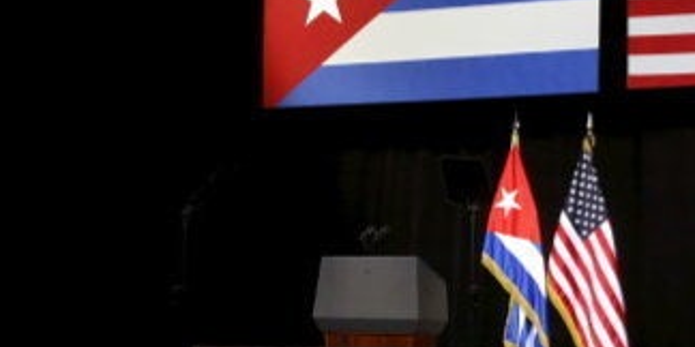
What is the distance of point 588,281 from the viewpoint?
8.28 metres

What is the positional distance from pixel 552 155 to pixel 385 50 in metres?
1.31

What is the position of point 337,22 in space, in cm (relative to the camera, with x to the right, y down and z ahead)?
(-7, -103, 989)

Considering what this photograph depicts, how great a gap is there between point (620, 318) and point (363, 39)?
2.71 meters

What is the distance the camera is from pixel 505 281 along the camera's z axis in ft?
27.4

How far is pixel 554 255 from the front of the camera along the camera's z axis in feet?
27.7

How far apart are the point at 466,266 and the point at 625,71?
1690 mm

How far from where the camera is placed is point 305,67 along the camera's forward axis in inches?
393

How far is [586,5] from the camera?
909 cm

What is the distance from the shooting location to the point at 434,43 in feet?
31.4

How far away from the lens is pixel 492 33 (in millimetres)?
9369

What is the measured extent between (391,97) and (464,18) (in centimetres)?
72

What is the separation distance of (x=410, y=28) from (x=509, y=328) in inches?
88.5

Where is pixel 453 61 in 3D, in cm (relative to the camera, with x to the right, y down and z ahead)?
(69, -73, 948)

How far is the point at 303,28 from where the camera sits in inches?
394

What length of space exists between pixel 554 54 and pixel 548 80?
173 mm

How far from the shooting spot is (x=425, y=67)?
9560 mm

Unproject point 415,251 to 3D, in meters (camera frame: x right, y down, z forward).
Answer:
(0.46, 0.54, 10.02)
